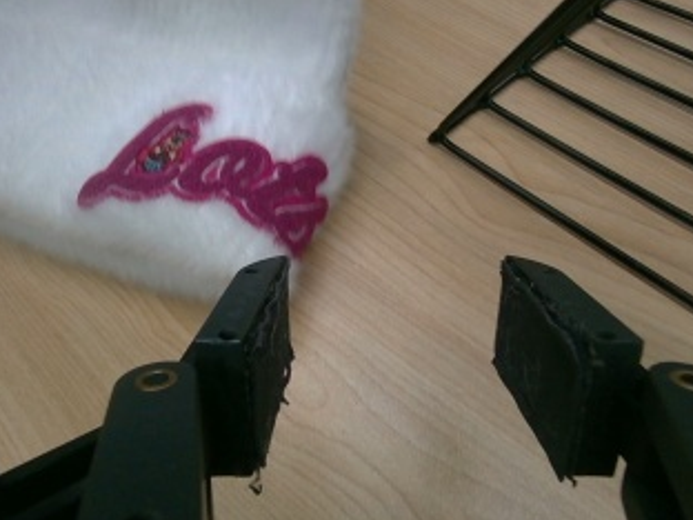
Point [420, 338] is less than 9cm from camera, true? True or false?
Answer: false
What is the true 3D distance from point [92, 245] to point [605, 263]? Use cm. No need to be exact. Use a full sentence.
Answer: The segment joining point [92, 245] and point [605, 263] has a length of 18cm.
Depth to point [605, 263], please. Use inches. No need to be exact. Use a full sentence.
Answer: The camera sees point [605, 263] at a depth of 7in.
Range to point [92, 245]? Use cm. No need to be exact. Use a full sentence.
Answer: The estimated depth of point [92, 245] from the camera is 16cm.
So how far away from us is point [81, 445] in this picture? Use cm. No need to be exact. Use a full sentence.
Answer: Point [81, 445] appears at a camera distance of 6cm.
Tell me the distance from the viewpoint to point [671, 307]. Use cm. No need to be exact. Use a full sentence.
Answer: The camera sees point [671, 307] at a depth of 16cm.
